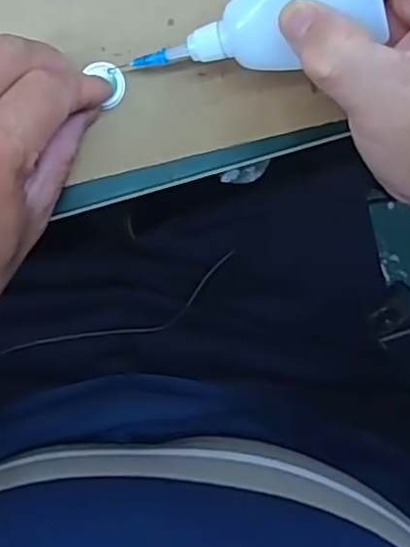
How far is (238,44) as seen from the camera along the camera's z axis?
9.87 inches

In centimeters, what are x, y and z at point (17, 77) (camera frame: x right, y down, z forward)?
(-7.5, -7.8, 22.7)

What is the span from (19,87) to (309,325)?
0.29 meters

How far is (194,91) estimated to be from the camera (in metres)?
0.29

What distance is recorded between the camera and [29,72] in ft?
0.75

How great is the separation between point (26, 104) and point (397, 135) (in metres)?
0.14

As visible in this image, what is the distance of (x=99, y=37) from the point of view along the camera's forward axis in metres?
0.28

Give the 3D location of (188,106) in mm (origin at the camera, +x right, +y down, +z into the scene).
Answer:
(-8, -83, 292)

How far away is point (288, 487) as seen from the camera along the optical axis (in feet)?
1.10

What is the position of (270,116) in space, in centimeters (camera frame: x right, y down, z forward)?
(3.2, -7.8, 29.7)

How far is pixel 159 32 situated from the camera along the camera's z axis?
0.936ft

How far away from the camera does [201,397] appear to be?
394 millimetres

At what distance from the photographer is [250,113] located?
0.29 m

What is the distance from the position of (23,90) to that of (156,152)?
8.4 centimetres

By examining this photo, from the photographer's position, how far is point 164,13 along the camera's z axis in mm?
283

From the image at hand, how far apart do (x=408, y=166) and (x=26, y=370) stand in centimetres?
25.7

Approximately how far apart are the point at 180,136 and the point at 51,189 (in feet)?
0.23

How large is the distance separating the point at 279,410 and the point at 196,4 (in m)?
0.27
